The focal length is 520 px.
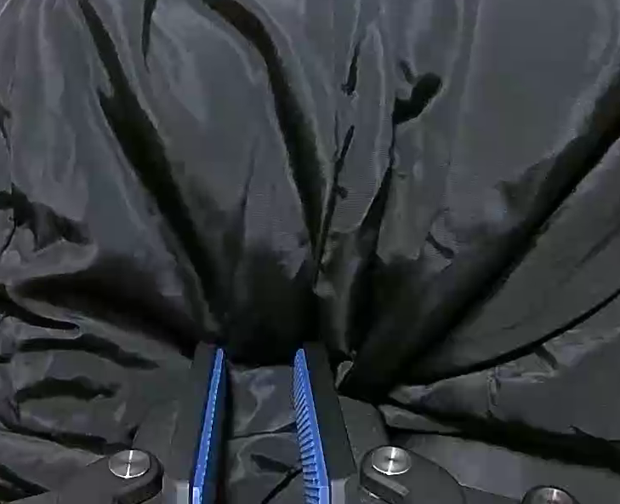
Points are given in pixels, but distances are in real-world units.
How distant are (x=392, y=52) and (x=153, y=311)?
0.244 ft

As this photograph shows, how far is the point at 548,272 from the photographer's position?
0.095m

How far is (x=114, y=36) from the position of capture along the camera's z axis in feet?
0.341

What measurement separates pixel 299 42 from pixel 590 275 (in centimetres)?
7.5

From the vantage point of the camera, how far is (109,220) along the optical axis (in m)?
0.104

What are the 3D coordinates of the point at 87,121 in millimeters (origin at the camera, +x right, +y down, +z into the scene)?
(-49, -29, 106)

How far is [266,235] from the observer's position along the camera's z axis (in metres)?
0.102

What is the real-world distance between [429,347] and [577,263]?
3.5 centimetres

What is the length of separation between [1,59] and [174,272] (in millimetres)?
75

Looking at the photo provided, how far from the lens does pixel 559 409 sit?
3.59 inches

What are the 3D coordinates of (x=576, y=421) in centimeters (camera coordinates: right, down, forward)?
(5.3, 3.3, 9.0)

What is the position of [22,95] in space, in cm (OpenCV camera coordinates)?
(-6.9, -3.8, 10.9)

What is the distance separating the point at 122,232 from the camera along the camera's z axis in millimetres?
104

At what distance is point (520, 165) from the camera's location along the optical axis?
0.304ft

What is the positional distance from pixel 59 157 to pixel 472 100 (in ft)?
0.294

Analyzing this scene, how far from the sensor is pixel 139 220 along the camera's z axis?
10.4 cm

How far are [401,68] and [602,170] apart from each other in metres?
0.046

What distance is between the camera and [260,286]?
10.5 cm
